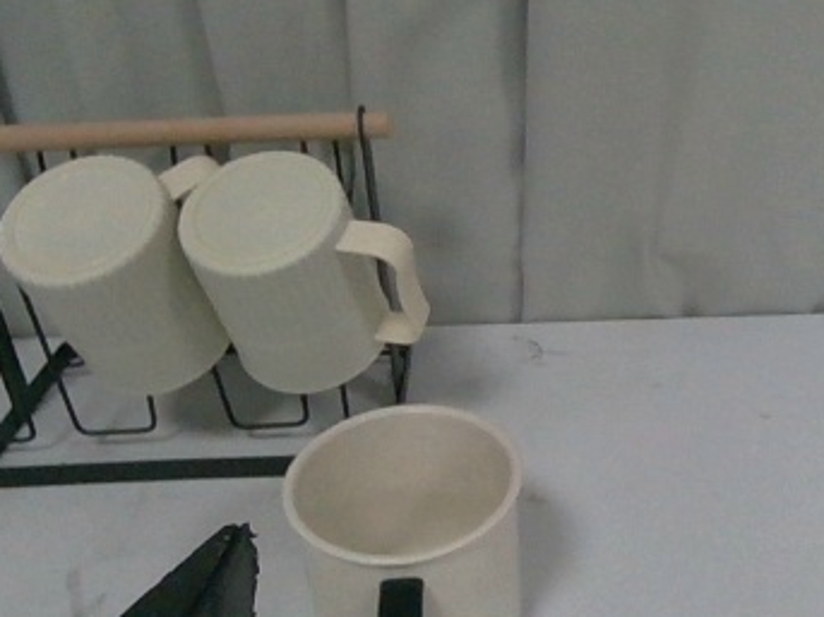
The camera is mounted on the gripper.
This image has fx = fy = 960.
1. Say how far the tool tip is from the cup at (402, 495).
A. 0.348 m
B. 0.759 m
A
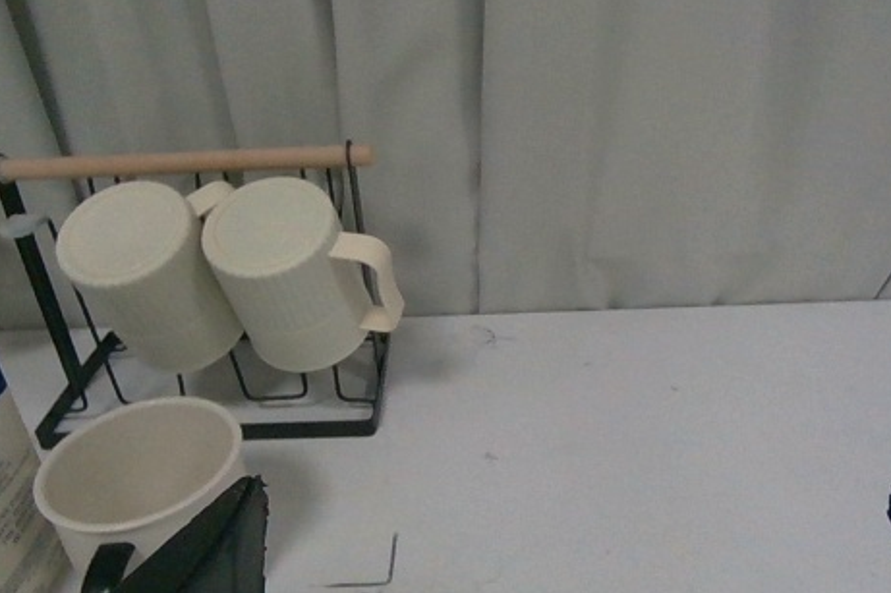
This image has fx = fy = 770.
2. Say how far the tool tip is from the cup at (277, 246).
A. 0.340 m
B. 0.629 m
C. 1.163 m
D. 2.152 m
A
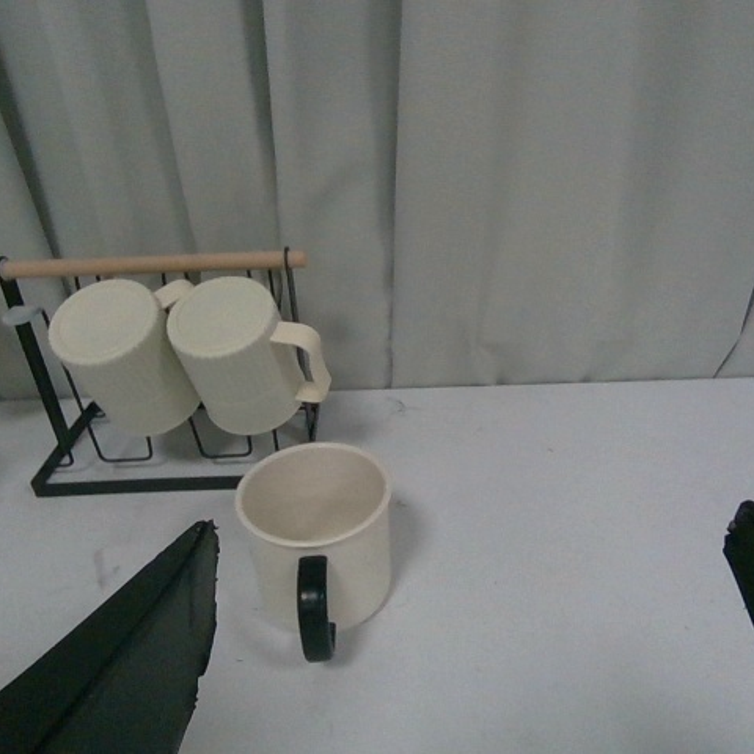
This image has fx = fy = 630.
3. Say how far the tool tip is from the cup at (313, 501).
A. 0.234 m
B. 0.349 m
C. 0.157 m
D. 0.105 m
B
